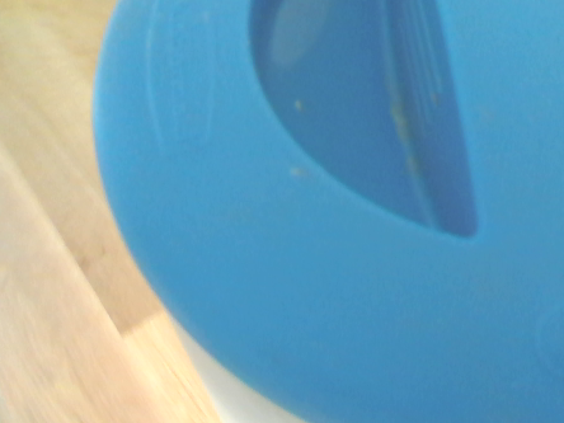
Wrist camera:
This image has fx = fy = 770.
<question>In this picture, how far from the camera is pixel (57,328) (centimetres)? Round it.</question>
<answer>62 cm</answer>
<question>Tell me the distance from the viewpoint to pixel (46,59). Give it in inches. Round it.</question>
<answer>29 in</answer>
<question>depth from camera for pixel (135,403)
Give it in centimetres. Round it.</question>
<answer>58 cm</answer>
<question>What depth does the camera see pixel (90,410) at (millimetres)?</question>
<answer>583 mm</answer>
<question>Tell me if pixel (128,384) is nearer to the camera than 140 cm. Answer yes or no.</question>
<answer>yes</answer>
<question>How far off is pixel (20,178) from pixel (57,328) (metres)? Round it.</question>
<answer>0.15 m</answer>
